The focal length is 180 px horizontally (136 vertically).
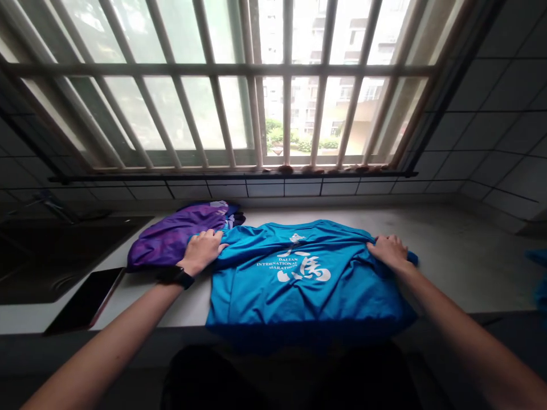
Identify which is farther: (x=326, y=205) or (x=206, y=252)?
(x=326, y=205)

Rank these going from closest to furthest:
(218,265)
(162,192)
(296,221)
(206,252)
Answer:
(206,252) < (218,265) < (296,221) < (162,192)

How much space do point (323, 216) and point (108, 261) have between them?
2.301ft

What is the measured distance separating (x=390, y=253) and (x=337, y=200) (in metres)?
0.407

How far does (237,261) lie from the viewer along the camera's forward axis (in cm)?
46.4

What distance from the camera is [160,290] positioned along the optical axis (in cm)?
30.3

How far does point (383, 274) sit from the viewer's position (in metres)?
0.410

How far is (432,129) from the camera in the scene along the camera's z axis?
0.564m

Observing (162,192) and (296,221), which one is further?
(162,192)

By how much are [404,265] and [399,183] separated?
513 mm

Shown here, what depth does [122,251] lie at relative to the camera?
1.792 feet

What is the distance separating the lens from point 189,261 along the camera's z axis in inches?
14.81

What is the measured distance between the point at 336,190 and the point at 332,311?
0.553 m

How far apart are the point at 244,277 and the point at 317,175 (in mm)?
519

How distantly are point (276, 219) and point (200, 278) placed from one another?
353 millimetres

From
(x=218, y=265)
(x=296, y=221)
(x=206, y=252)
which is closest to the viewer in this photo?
(x=206, y=252)

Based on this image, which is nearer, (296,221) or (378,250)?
(378,250)

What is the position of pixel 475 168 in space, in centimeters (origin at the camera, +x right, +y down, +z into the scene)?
(77.9, -18.5, 66.3)

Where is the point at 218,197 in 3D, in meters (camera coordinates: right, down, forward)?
(-0.225, -0.039, 0.756)

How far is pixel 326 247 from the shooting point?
516 mm

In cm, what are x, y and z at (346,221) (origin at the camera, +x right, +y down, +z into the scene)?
(27.9, 8.4, 66.5)

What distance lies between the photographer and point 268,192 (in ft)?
2.433

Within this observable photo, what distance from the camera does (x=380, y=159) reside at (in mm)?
758
